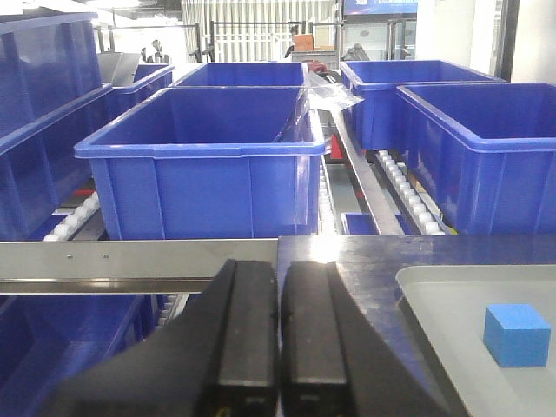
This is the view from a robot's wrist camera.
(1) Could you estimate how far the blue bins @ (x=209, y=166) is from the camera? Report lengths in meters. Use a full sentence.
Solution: The blue bins @ (x=209, y=166) sits 0.60 m from the camera.
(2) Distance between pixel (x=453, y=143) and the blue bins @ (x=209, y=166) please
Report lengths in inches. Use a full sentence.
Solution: The 3D distance between pixel (x=453, y=143) and the blue bins @ (x=209, y=166) comes to 15 in.
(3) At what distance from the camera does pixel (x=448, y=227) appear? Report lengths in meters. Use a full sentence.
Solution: The camera is separated from pixel (x=448, y=227) by 0.68 m.
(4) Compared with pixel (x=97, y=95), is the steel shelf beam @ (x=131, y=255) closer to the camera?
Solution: Yes.
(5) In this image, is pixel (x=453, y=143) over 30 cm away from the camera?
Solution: Yes.
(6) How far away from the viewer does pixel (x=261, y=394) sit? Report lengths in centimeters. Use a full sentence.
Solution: The camera sees pixel (x=261, y=394) at a depth of 7 cm.
